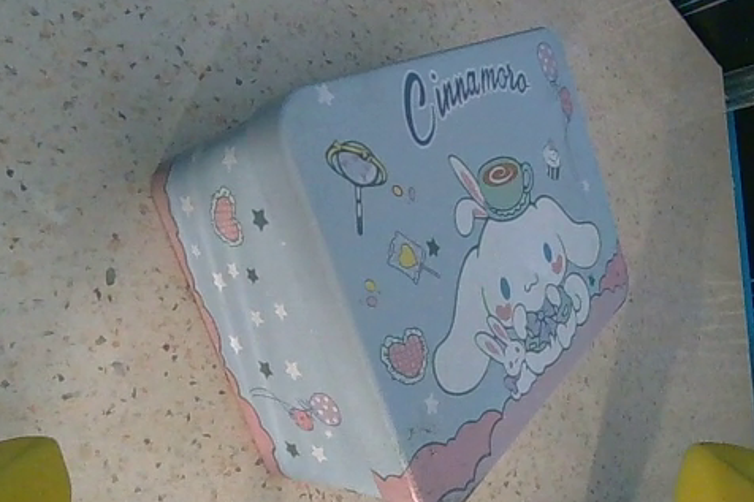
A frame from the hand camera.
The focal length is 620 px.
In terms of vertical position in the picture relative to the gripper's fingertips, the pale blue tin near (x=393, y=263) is further up.
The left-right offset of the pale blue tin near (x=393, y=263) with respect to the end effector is 0.6 centimetres to the right.
